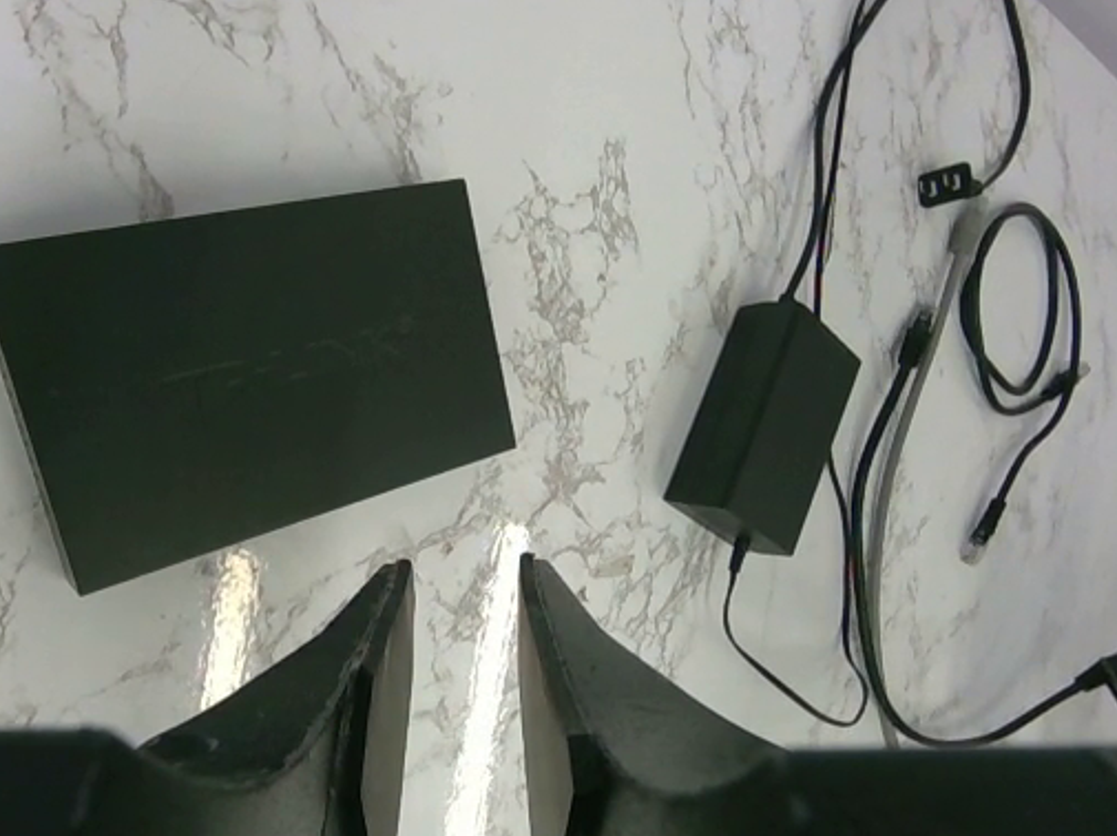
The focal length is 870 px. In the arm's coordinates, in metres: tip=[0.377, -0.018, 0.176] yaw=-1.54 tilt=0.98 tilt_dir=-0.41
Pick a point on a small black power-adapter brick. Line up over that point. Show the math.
Small black power-adapter brick: at (750, 465)
Where the gripper would land: (224, 520)
Offset right in the picture: about 0.230 m
Offset up in the picture: about 0.013 m
Picture right, in the arm's axes = (cos(yaw), sin(yaw)) = (cos(-1.54), sin(-1.54)) = (0.031, -1.000)
Picture up, in the arm's axes = (-sin(yaw), cos(yaw)) = (1.000, 0.031)
Move = offset right * picture right + offset up * picture up = 0.230 * (0.031, -1.000) + 0.013 * (1.000, 0.031) = (0.020, -0.230) m
Goal = tip + move = (0.377, -0.018) + (0.020, -0.230) = (0.397, -0.248) m
Length of the move = sqrt(0.020^2 + (-0.230)^2) = 0.231 m
Lined up before moving (within 0.02 m)? 0.231 >= 0.02, so no
